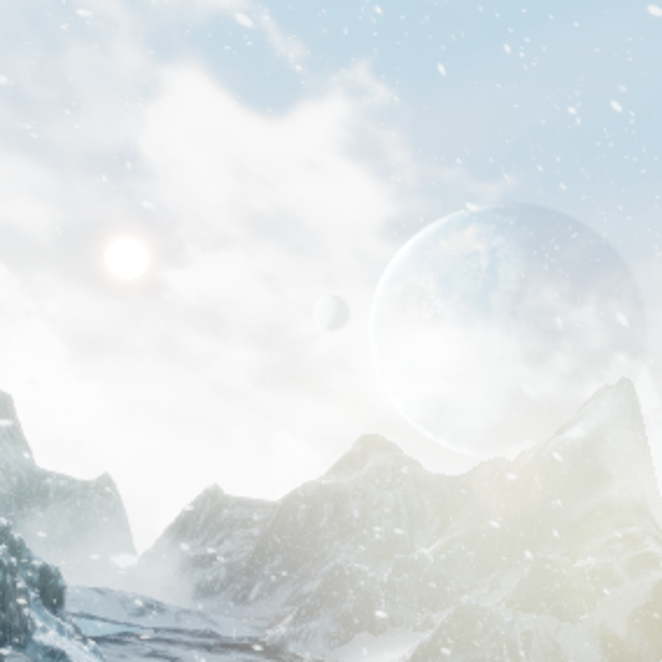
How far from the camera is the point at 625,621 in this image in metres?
45.1

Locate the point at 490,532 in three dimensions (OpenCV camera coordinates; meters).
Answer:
(14.99, 19.00, 65.57)

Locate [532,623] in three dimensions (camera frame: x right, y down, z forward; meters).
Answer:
(13.39, 19.48, 45.58)

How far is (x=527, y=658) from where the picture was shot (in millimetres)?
42383

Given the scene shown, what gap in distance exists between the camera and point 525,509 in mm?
66420

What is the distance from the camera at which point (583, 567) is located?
52033 millimetres

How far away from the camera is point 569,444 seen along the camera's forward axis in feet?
241

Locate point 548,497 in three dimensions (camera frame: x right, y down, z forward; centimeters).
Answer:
(2092, 1618, 6713)

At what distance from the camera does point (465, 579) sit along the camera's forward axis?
199 ft

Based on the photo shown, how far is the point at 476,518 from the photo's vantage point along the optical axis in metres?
68.1

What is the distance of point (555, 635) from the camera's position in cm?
4444

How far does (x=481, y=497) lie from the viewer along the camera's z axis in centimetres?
7424
